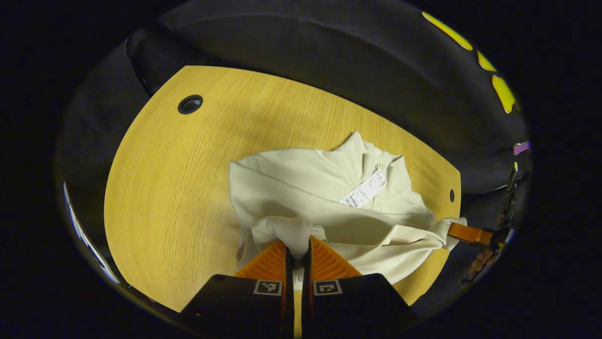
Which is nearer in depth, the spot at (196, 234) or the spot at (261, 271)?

The spot at (261, 271)

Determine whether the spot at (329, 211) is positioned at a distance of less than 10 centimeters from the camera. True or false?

False

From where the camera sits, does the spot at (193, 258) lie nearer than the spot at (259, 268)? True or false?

False

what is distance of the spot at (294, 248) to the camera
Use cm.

About 11 centimeters

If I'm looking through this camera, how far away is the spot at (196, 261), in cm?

About 20 centimeters

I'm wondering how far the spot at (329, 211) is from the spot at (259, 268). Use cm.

About 17 centimeters

